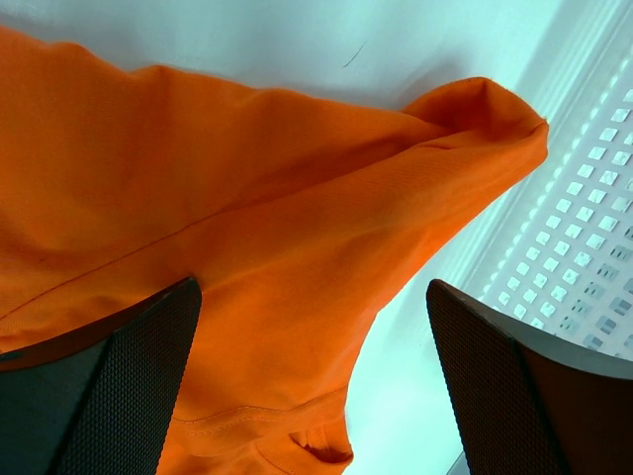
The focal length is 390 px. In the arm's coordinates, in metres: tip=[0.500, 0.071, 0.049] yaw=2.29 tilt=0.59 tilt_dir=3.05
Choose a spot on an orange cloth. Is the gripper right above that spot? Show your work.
Orange cloth: pixel (156, 175)
Going straight down, the gripper lands at: (302, 274)
Offset right in the image ≈ -0.046 m
Offset up in the image ≈ 0.044 m
Image right, in the arm's axes = (cos(yaw), sin(yaw)) = (cos(2.29), sin(2.29)) = (-0.659, 0.752)
Image up, in the arm's axes = (-sin(yaw), cos(yaw)) = (-0.752, -0.659)
Move = offset right × image right + offset up × image up = -0.046 × (-0.659, 0.752) + 0.044 × (-0.752, -0.659) = (-0.003, -0.064) m
New position = tip + move = (0.500, 0.071) + (-0.003, -0.064) = (0.497, 0.007) m
Distance to move = √((-0.003)² + (-0.064)²) = 0.064 m
Lined up (within 0.02 m)? 0.064 ≥ 0.02, so no
